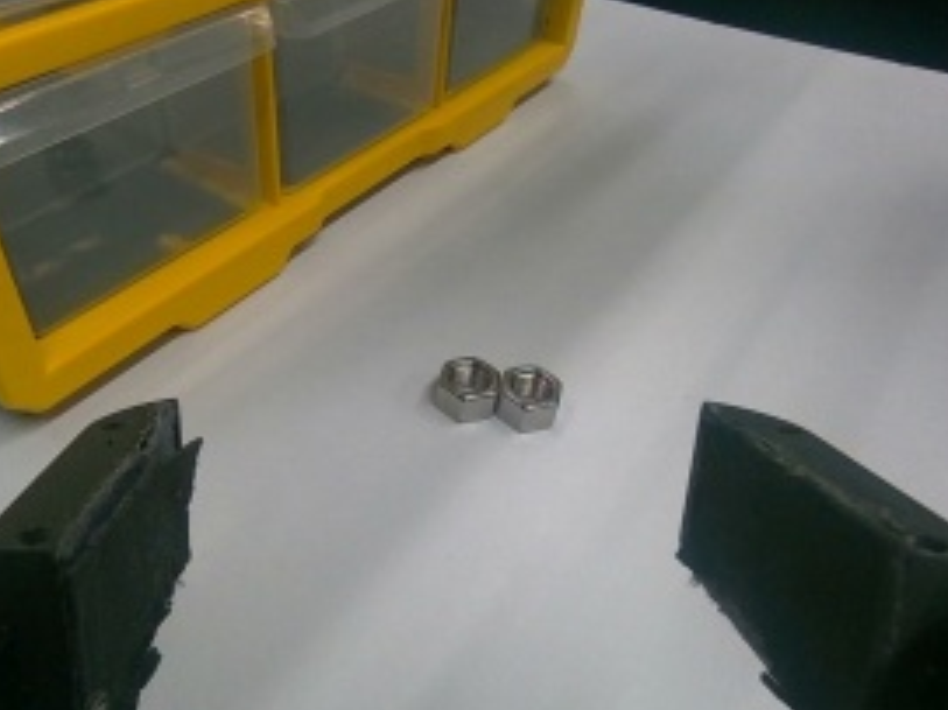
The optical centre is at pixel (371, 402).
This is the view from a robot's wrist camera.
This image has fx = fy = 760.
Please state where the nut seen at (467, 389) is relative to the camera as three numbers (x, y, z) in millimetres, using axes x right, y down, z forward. [33, -5, 264]
